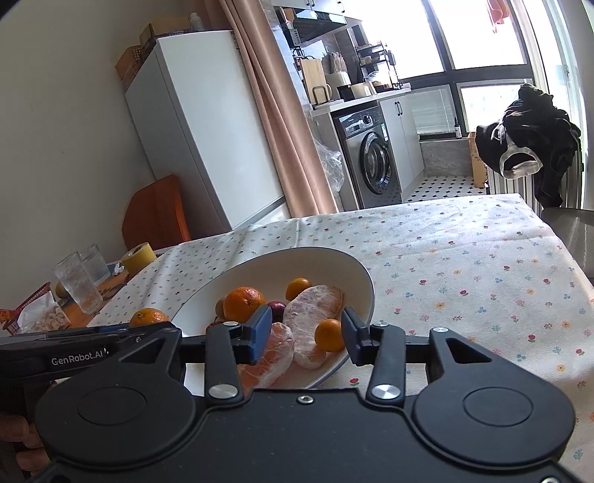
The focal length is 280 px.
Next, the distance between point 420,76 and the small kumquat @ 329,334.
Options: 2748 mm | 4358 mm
2748 mm
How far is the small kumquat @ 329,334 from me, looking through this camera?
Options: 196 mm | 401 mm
196 mm
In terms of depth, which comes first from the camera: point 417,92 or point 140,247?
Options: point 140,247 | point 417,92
point 140,247
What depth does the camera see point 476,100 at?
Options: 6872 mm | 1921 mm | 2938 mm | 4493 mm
1921 mm
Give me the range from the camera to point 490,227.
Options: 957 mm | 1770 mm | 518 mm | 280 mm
280 mm
